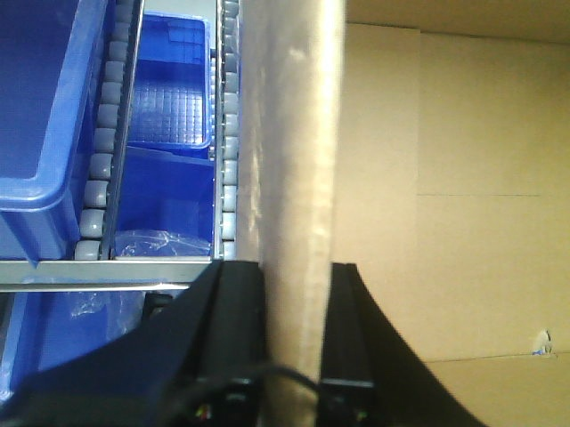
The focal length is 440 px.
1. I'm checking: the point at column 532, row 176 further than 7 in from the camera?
Yes
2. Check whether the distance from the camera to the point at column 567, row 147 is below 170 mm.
No
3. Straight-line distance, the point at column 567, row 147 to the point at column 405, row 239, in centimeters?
16.7 cm
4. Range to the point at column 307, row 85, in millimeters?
81 mm
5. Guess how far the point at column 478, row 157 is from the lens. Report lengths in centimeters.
35.8 cm
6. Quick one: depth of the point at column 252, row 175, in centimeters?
15.9 cm
